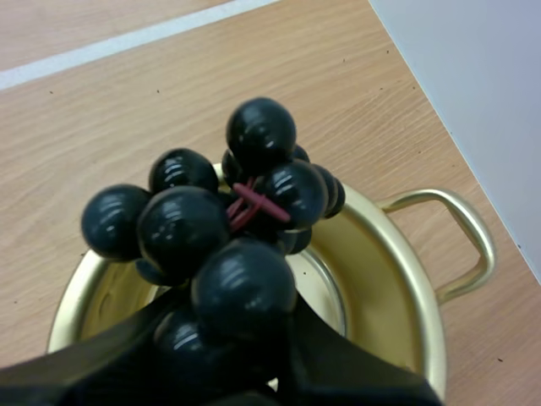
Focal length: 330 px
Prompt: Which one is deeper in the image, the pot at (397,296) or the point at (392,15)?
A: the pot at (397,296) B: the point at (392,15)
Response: B

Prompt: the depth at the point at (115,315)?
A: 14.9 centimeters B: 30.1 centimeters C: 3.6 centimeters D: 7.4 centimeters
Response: A

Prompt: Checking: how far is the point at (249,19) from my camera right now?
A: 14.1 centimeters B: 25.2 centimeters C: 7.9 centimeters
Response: B

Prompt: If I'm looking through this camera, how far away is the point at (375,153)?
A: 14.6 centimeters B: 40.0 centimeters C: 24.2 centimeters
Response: C

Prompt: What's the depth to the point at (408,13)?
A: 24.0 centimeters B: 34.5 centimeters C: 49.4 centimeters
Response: A

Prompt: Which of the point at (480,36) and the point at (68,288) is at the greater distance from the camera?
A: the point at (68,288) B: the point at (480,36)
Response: B

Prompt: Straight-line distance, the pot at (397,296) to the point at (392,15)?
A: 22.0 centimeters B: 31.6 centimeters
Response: A

